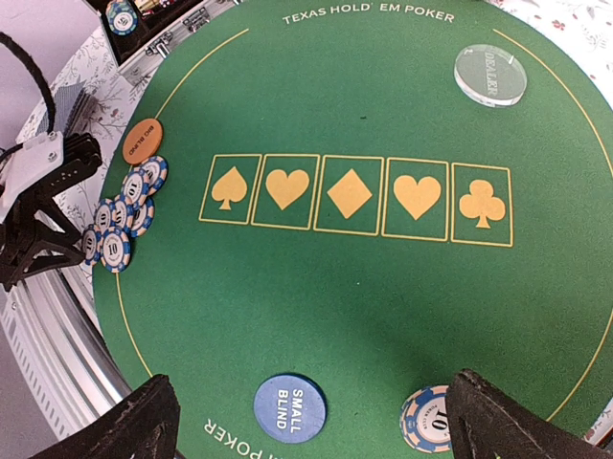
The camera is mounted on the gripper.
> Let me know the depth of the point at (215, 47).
Around 0.286 m
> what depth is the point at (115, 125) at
Around 0.304 m
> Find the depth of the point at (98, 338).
Around 0.241 m
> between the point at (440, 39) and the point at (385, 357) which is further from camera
The point at (440, 39)
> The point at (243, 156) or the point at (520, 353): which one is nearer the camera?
The point at (520, 353)
